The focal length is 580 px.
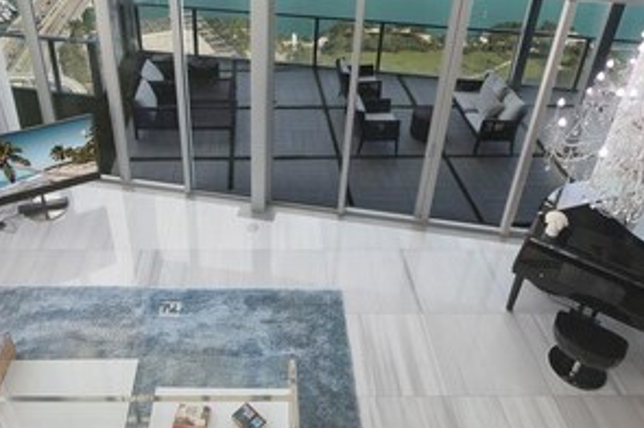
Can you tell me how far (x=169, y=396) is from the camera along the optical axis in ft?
13.2

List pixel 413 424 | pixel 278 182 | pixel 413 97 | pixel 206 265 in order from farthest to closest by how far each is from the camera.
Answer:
pixel 413 97, pixel 278 182, pixel 206 265, pixel 413 424

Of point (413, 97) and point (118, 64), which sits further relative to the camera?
point (413, 97)

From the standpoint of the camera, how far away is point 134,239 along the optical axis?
551 cm

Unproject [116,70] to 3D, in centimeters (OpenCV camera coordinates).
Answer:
(-209, -145, 550)

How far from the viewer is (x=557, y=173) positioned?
21.8ft

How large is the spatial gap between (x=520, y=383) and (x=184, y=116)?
145 inches

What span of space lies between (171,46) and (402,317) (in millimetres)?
3257

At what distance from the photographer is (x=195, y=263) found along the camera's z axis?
5.29 meters

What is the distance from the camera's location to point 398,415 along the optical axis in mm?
4303

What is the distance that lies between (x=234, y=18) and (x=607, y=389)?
422 cm

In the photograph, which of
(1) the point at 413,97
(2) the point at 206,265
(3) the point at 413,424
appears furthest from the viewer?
(1) the point at 413,97

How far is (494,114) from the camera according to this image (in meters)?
6.72

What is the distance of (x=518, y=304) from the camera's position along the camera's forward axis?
17.2 feet

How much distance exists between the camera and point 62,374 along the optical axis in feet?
13.3

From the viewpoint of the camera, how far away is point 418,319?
16.4 ft

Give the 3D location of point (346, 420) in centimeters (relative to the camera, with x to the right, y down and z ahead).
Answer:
(13, 137, 422)

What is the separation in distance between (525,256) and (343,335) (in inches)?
59.8

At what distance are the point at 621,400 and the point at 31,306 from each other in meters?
4.56

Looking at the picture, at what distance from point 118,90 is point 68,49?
73 centimetres

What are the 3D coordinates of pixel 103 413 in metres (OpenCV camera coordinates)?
(-1.46, 1.28, 3.87)

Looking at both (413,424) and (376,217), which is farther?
(376,217)

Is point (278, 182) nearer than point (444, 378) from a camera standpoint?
No
